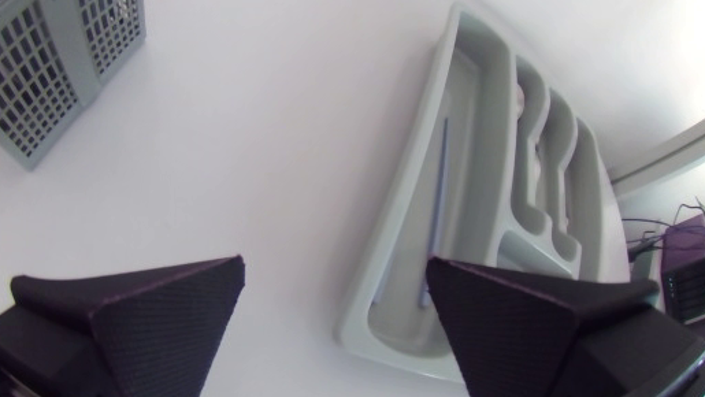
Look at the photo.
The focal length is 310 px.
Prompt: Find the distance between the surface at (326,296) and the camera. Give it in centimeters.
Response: 19.0 centimeters

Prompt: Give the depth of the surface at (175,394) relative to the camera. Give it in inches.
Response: 2.2 inches

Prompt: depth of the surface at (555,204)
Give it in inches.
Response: 11.9 inches

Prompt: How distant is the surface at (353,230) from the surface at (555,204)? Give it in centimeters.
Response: 24.9 centimeters

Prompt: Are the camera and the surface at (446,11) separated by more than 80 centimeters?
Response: no

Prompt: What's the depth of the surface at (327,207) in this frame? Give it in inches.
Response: 8.3 inches

